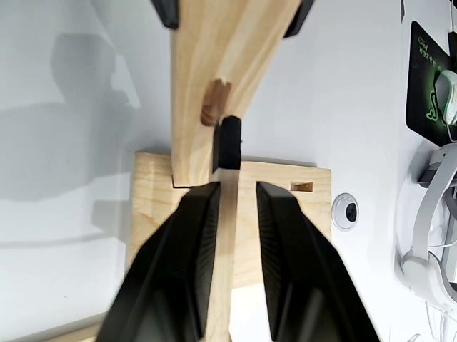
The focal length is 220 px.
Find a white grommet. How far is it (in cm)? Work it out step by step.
Location: (343, 211)
Edges: (345, 192), (345, 230)
Span in pixels = 230 - 192 = 38 px
Physical span ≈ 5.7 cm
Distance = focal length · physical span / span in pixels = 220 · 5.7 / 38 = 33.0 cm
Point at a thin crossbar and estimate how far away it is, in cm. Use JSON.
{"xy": [226, 214], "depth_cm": 10.8}
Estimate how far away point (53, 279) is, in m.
0.182
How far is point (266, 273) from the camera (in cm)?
8.0
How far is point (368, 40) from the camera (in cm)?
37.5
